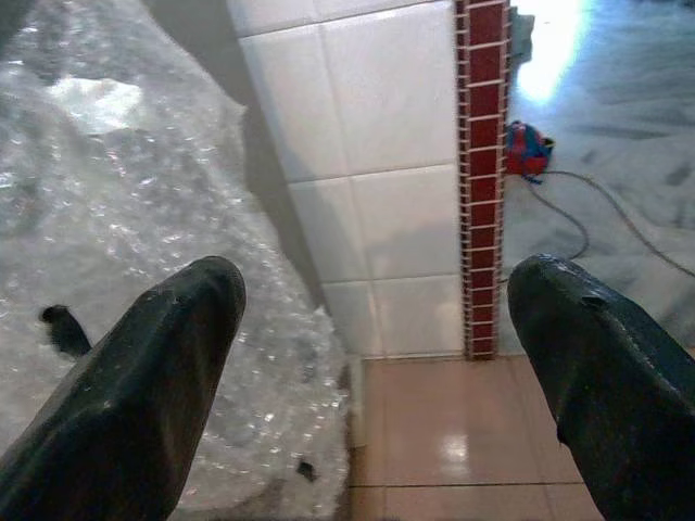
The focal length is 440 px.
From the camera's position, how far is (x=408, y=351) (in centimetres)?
101.7

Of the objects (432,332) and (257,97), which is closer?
(257,97)

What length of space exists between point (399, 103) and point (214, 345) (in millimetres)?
614

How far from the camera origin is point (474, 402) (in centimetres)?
92.4

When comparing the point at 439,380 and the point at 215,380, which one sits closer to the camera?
the point at 215,380

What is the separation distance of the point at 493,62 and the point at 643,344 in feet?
1.96

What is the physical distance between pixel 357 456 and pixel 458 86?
703 millimetres

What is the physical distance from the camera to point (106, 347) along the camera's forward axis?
6.4 centimetres

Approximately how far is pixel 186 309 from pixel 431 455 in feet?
2.94

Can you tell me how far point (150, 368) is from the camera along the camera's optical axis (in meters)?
0.06

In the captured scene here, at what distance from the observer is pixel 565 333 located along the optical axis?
0.08m

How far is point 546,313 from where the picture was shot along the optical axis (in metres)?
0.09

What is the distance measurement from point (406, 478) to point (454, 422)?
146 mm

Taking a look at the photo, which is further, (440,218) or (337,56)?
(440,218)

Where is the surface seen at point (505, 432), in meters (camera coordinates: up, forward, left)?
(-0.343, 0.870, -0.304)

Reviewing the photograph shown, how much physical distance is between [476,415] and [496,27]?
0.71 m

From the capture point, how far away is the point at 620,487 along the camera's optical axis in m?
0.07

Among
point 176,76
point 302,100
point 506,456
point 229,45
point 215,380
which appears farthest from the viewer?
point 506,456

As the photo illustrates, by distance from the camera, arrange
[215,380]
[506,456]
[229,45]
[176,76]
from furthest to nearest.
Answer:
[506,456] → [229,45] → [176,76] → [215,380]

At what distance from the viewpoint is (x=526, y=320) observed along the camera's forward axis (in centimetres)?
9.4

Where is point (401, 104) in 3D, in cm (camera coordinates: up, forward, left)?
(22.3, 64.2, -7.3)

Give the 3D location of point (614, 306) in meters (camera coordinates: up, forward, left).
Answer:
(-0.008, 0.072, -0.043)

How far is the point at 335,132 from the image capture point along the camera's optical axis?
2.230 feet
